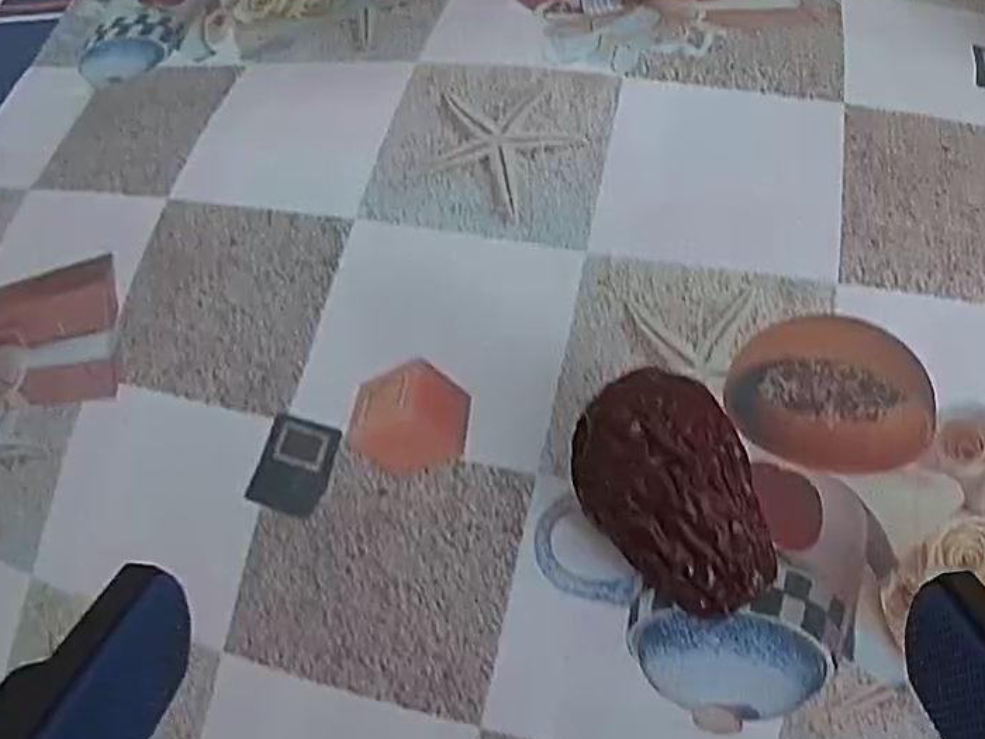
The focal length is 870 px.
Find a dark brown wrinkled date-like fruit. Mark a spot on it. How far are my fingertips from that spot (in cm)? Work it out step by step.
Where the fingertips would meet: pixel (538, 542), depth ≈ 13.1 cm
Dark brown wrinkled date-like fruit: pixel (662, 473), depth ≈ 17.0 cm
Forward = object depth − fingertip depth = 17.0 − 13.1 = 3.9 cm
Right of the fingertips ≈ 2.5 cm
Down from the fingertips ≈ -0.3 cm
Total distance = √(forward² + right² + down²) = √(3.9² + 2.5² + (-0.3)²) = 4.6 cm
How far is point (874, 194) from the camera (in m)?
0.224
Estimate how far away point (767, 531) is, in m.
0.176
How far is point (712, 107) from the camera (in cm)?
24.5
